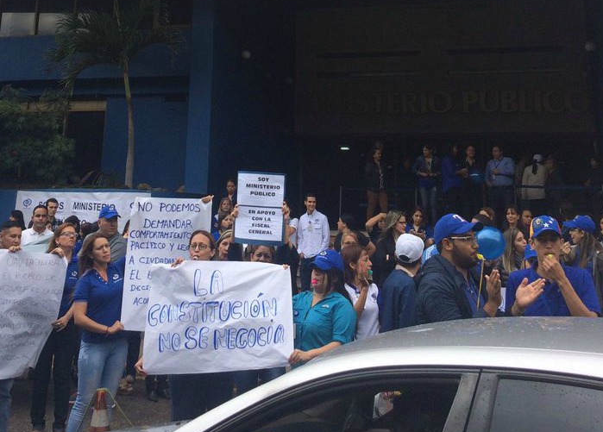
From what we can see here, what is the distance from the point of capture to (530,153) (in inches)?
726

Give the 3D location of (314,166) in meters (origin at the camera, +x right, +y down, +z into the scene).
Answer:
(0.39, -1.52, 19.55)

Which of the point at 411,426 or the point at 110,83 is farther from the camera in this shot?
the point at 110,83

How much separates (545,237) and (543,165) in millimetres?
10372

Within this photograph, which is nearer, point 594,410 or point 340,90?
point 594,410

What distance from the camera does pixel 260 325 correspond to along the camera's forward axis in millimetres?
4442

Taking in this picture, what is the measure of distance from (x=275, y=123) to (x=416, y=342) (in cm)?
1588

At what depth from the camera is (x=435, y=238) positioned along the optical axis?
414 cm

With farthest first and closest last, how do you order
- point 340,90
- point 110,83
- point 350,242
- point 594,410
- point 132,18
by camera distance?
1. point 340,90
2. point 110,83
3. point 132,18
4. point 350,242
5. point 594,410

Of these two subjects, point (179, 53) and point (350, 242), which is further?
point (179, 53)

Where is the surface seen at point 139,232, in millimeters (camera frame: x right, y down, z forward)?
(-1640, 166, 6346)

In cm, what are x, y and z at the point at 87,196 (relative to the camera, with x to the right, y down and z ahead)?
(-404, -37, 1180)

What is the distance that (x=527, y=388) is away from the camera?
1.73 m

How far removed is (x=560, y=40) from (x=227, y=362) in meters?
15.8

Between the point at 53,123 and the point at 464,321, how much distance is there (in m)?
13.0

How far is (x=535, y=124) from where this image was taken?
17.2 meters

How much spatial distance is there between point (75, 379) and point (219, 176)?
7.13 meters

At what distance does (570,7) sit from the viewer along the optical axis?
1700 cm

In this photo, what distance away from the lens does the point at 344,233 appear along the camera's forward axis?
6.56 meters

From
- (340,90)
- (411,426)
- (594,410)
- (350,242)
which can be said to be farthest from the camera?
(340,90)

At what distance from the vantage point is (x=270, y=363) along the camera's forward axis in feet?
14.3

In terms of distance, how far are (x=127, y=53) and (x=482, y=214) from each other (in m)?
8.16

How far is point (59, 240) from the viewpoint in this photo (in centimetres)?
554
